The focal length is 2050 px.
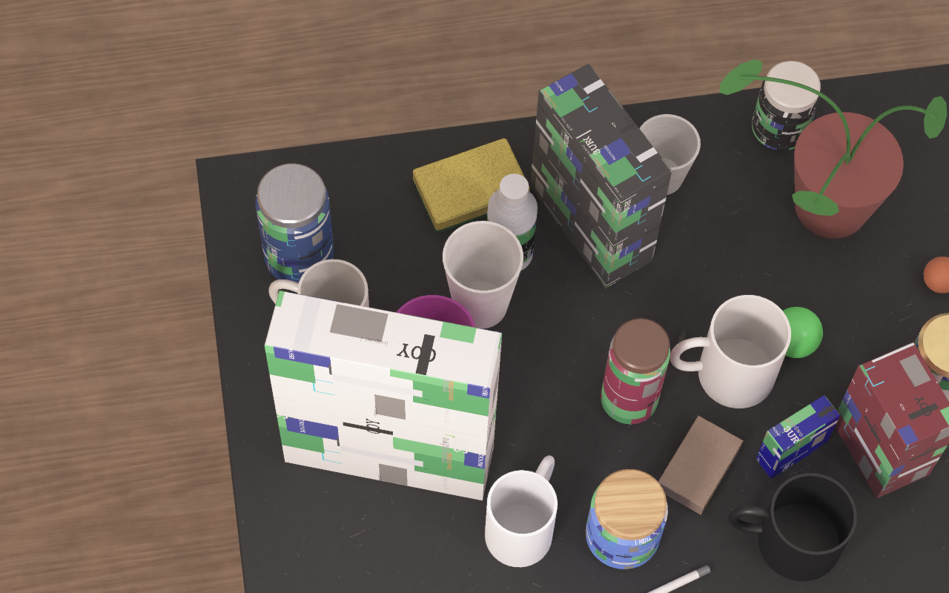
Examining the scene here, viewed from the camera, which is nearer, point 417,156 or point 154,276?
point 417,156

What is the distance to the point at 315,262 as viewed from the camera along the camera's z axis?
2.182 meters

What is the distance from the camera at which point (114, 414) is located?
2.920 metres

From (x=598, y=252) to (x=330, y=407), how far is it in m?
0.380

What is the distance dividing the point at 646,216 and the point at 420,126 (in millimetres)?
1061

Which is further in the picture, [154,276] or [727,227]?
[154,276]

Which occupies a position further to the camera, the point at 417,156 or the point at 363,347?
the point at 417,156

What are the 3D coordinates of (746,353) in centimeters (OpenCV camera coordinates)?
(29.2, 6.1, 219.4)

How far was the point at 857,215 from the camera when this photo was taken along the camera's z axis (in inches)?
86.11

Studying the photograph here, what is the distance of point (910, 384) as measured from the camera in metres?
2.025

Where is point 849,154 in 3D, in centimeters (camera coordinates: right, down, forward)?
(39.1, -14.8, 213.5)

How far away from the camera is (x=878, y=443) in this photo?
81.20 inches

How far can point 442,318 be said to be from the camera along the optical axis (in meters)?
2.160

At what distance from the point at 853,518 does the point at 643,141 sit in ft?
1.416

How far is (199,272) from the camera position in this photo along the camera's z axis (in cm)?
302.1

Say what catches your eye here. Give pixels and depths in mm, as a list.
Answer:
- cup [483, 269]: 2206 mm
- mug [521, 516]: 2110 mm

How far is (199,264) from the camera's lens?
3.026 m

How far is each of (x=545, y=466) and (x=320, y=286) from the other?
31.8 centimetres
